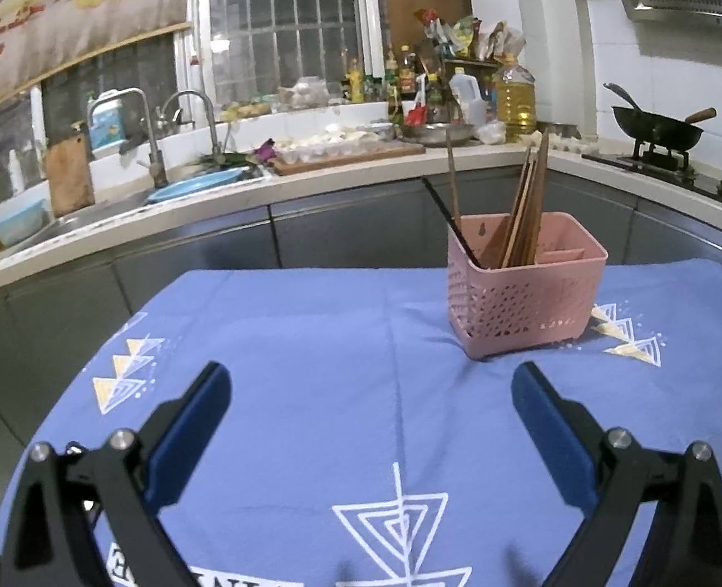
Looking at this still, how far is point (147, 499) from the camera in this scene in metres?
0.056

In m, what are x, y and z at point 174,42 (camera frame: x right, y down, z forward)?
(-0.686, -0.891, 0.854)

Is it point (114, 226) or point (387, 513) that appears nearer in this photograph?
point (387, 513)

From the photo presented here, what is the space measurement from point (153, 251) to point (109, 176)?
596mm

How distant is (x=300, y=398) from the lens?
1.010 feet

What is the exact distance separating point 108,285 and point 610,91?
172.4 cm

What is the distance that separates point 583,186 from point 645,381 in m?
0.663

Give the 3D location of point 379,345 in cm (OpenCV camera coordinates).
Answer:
(2.0, 5.6, 36.6)

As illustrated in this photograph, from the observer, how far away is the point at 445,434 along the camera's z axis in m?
0.261

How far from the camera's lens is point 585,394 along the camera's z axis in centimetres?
26.7

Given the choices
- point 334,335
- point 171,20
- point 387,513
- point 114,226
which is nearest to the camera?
point 387,513

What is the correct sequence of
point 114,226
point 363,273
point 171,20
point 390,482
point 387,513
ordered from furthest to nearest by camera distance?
point 171,20 → point 114,226 → point 363,273 → point 390,482 → point 387,513

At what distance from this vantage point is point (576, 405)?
77 mm

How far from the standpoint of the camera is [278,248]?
738 millimetres

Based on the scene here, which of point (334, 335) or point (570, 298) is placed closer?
point (570, 298)

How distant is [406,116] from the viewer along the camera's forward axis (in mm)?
1159

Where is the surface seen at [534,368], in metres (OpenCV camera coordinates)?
(0.055, 0.024, 0.098)

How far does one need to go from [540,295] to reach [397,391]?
0.538ft

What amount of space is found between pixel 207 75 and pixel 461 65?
3.178 ft

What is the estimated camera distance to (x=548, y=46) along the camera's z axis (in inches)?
38.05

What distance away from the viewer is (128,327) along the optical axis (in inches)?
16.61

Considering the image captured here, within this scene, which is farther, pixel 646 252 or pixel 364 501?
pixel 646 252

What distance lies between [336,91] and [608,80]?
109.1cm
